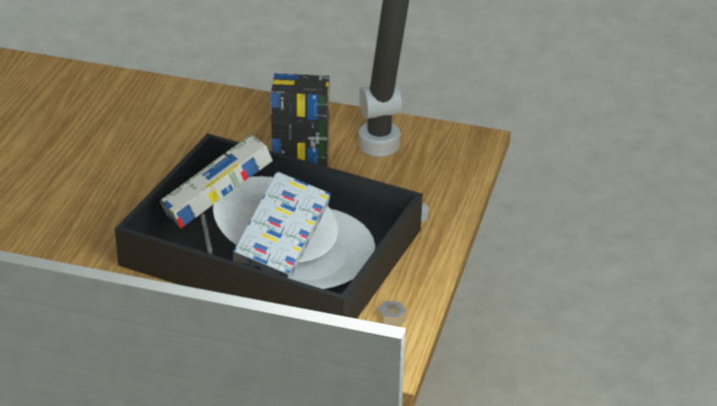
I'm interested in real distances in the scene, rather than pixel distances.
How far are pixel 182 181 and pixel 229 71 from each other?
5.432 feet

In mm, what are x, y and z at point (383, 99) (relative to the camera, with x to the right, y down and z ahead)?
(43, -178, 2804)

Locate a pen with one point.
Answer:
(206, 233)

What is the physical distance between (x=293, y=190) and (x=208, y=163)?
277 mm

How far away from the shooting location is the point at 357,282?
8.101 ft

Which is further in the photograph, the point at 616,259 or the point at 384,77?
the point at 616,259

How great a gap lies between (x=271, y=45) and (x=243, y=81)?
20.0cm

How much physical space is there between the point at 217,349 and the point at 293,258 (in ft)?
1.05

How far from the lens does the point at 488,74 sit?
4359 millimetres

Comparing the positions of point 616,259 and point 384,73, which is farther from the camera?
point 616,259

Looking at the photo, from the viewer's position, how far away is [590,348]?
347.3 cm

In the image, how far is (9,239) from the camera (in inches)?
104.80

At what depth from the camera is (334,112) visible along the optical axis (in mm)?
2982

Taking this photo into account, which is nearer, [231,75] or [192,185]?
[192,185]

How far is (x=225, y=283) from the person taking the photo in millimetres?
2528

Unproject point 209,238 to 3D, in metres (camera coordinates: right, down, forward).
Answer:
(-0.244, 0.057, 2.660)

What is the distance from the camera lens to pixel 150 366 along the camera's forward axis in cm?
228.7

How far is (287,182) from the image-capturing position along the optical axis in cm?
258.7
